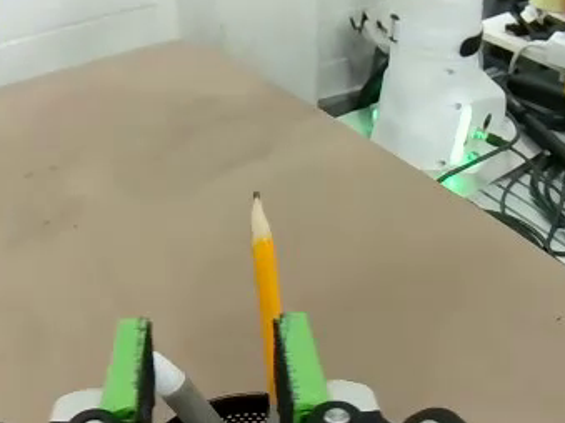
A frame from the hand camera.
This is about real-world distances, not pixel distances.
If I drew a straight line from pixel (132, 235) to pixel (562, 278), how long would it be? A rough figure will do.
Roughly 309 millimeters
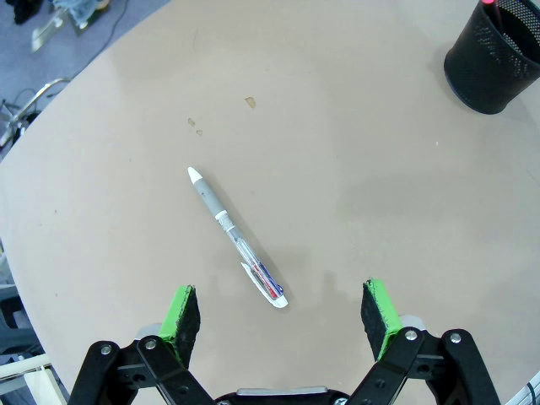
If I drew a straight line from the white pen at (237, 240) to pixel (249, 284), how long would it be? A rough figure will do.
Roughly 38 millimeters
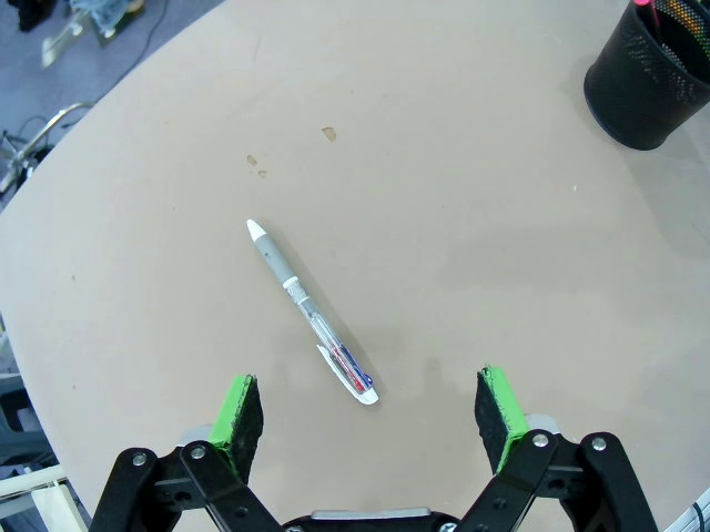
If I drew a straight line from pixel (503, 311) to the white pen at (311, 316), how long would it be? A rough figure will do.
Roughly 118 millimeters
